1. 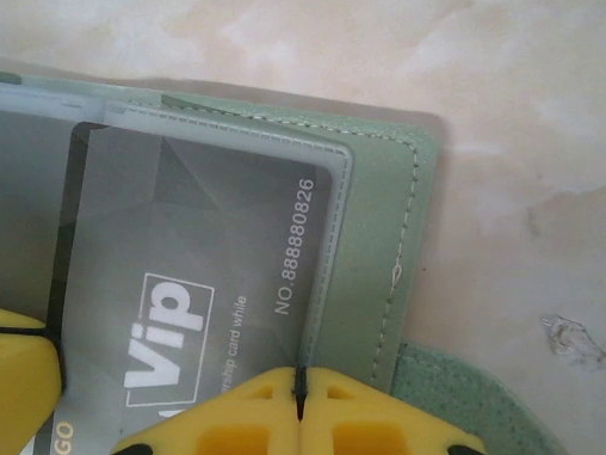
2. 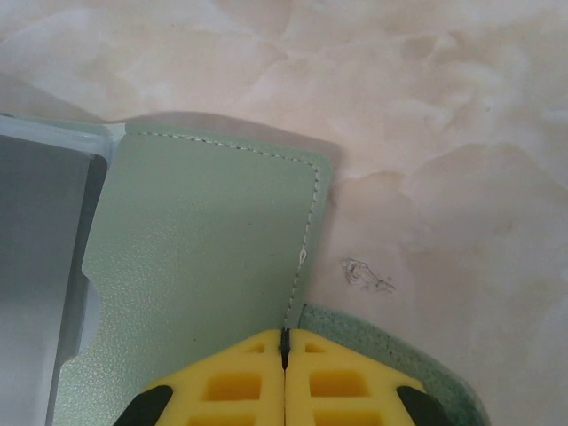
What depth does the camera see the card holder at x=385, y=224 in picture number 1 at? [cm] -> 9.0 centimeters
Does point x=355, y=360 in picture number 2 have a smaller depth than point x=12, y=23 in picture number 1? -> Yes
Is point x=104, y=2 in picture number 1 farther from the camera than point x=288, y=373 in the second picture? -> Yes
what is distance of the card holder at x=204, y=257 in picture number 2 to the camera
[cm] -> 9.5 centimeters
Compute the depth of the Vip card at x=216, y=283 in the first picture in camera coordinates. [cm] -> 9.4 centimeters
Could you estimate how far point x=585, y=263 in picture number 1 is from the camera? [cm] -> 8.7 centimeters
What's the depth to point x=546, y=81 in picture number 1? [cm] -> 8.8 centimeters
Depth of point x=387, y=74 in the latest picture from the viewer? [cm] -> 10.1 centimeters
